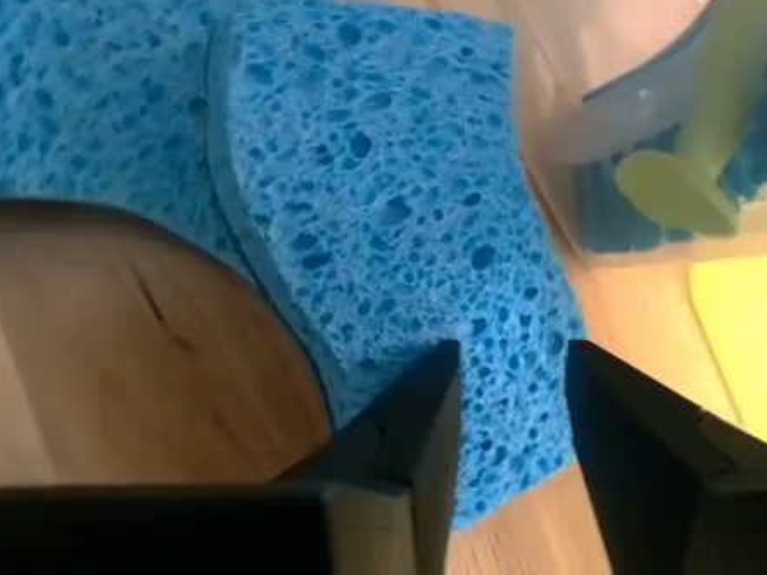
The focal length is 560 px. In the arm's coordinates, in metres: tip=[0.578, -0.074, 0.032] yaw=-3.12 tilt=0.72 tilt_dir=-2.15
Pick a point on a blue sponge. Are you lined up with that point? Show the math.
Blue sponge: pixel (406, 213)
Going straight down, the gripper lands at: (513, 358)
Error right in the picture ≈ -0.024 m
Error up in the picture ≈ 0.028 m
Picture right, in the arm's axes = (cos(yaw), sin(yaw)) = (cos(-3.12), sin(-3.12)) = (-1.000, -0.022)
Picture up, in the arm's axes = (-sin(yaw), cos(yaw)) = (0.022, -1.000)
Move = error right * picture right + error up * picture up = -0.024 * (-1.000, -0.022) + 0.028 * (0.022, -1.000) = (0.025, -0.027) m
Target = tip + move = (0.578, -0.074) + (0.025, -0.027) = (0.603, -0.101) m
Length of the move = sqrt(0.025^2 + (-0.027)^2) = 0.037 m
Lined up (within 0.02 m)? 0.037 >= 0.02, so no
